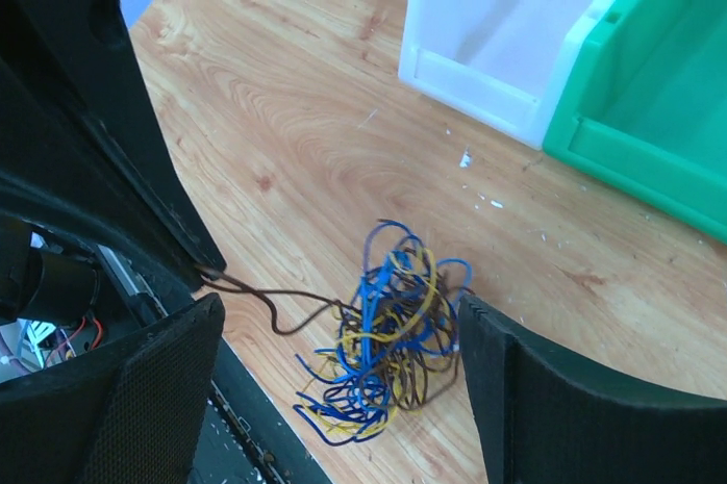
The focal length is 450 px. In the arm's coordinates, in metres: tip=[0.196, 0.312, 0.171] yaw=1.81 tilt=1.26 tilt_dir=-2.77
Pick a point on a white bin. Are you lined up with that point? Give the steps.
White bin: pixel (491, 49)
Where the gripper would land if lowered vertically: (443, 358)
Gap right in the image ≈ 0.052 m
Gap up in the image ≈ 0.228 m
Image right, in the arm's axes = (cos(yaw), sin(yaw)) = (cos(1.81), sin(1.81)) = (-0.237, 0.972)
Image up, in the arm's axes = (-sin(yaw), cos(yaw)) = (-0.972, -0.237)
Move = gap right × image right + gap up × image up = 0.052 × (-0.237, 0.972) + 0.228 × (-0.972, -0.237) = (-0.234, -0.003) m
New position = tip + move = (0.196, 0.312) + (-0.234, -0.003) = (-0.038, 0.309) m
Distance to move = √((-0.234)² + (-0.003)²) = 0.234 m
Lined up (within 0.02 m)? 0.234 ≥ 0.02, so no
